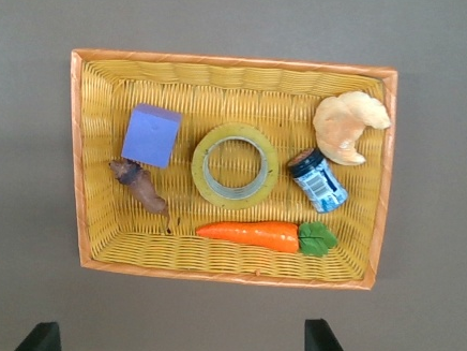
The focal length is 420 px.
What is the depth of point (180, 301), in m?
0.63
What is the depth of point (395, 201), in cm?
58.2
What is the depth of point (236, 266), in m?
0.56
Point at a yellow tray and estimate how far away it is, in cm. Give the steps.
Location: (274, 96)
Edge pixels: (74, 160), (390, 179)
Apparent size = sqrt((390 - 74)^2 + (179 - 160)^2) = 317 px
Actual size: about 39.9 cm
Depth = focal length * actual size / apparent size = 420 * 39.9 / 317 = 52.9 cm
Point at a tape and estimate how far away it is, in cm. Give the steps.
Location: (226, 198)
Edge pixels: (192, 166), (279, 166)
Apparent size = 279 - 192 = 87 px
Actual size: about 11.1 cm
Depth = focal length * actual size / apparent size = 420 * 11.1 / 87 = 53.6 cm
